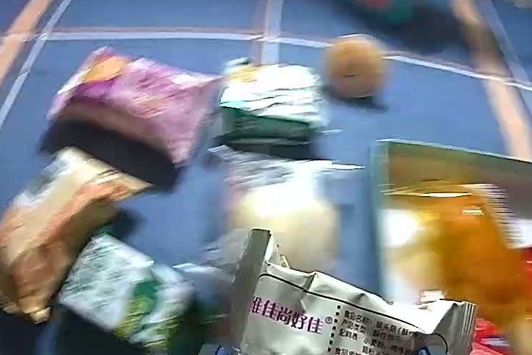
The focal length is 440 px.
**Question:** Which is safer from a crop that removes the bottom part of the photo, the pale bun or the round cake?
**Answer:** the round cake

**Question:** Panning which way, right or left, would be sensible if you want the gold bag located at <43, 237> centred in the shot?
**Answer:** left

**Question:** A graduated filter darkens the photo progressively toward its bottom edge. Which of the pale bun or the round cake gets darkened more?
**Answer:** the pale bun

